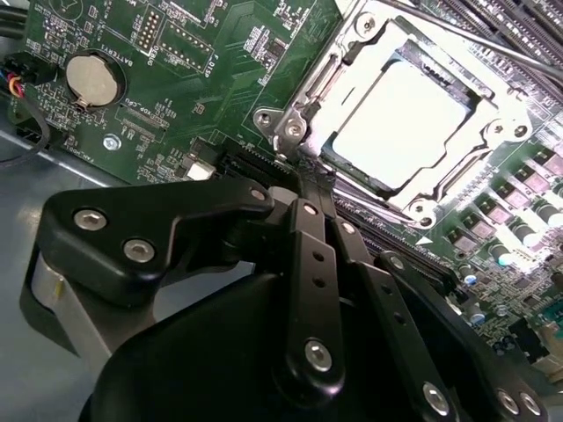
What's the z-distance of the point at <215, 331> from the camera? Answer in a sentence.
The point at <215, 331> lies at roughly 6.7 cm from the camera.

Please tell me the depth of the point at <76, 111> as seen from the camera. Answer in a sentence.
The distance between the lens and the point at <76, 111> is 14.8 cm.

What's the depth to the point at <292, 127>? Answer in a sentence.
The image puts the point at <292, 127> at a depth of 14.4 cm.

